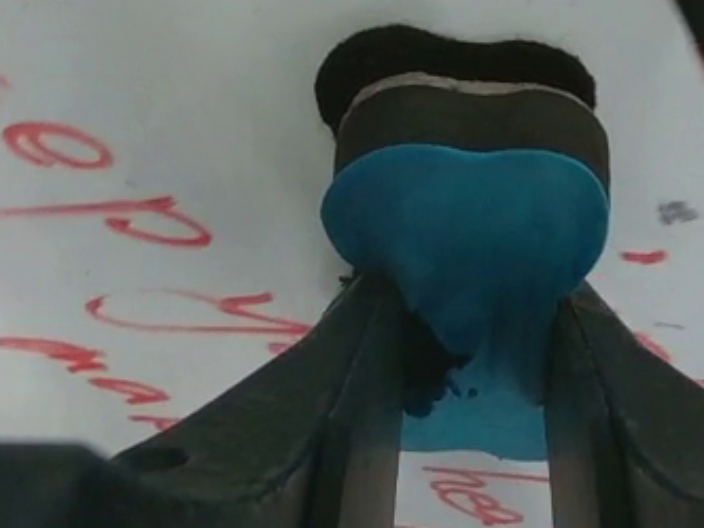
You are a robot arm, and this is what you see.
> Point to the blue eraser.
(465, 223)
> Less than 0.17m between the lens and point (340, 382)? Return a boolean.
true
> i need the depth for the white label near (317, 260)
can't see any white label
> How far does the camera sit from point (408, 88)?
0.118m
